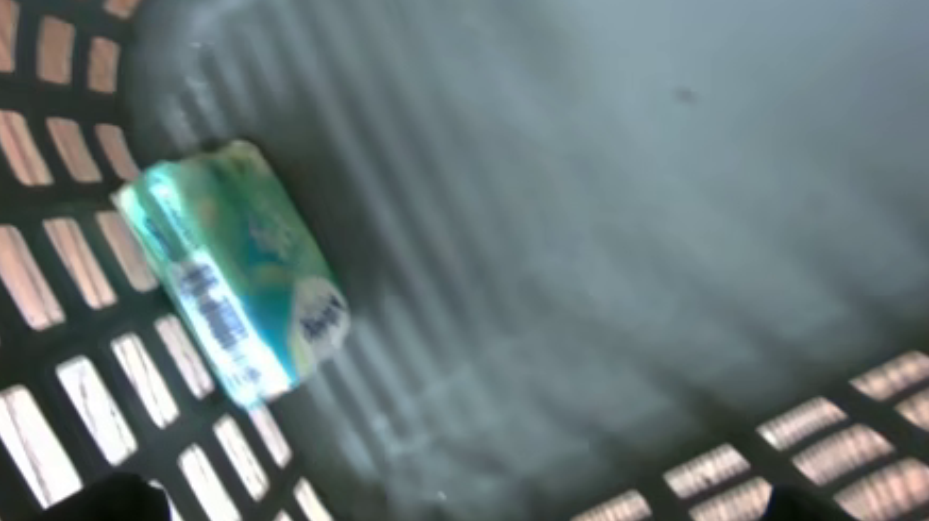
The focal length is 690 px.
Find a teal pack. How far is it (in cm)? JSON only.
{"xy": [232, 251], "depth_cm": 20.1}
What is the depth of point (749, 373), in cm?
25.4
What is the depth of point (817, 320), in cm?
25.3
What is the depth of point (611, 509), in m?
0.240
